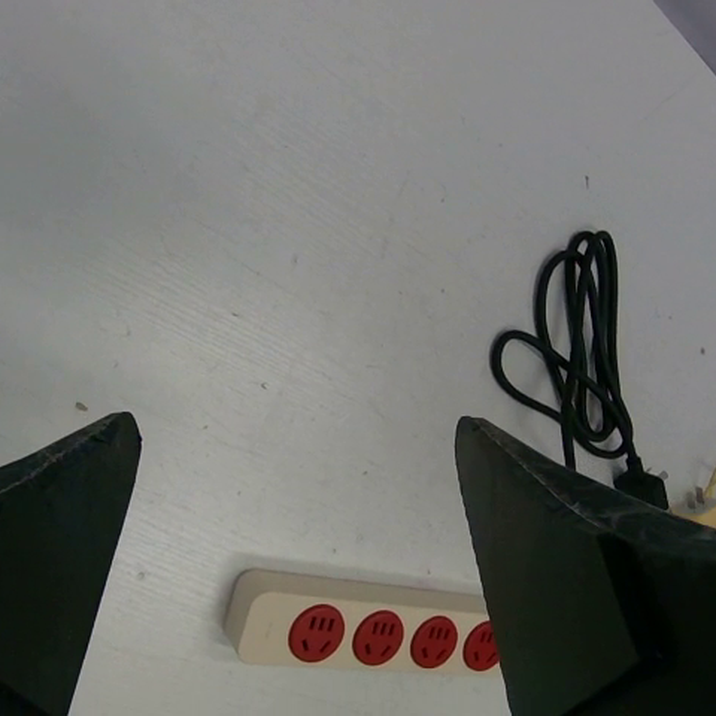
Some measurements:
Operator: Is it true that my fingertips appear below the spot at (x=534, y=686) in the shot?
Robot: no
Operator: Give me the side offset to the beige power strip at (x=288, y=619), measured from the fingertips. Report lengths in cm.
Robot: left: 1.1 centimetres
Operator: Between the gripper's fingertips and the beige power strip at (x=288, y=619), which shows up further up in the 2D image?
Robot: the gripper's fingertips
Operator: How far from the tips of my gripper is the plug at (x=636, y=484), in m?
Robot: around 0.437 metres
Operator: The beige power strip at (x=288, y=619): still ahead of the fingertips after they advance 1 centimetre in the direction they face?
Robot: yes
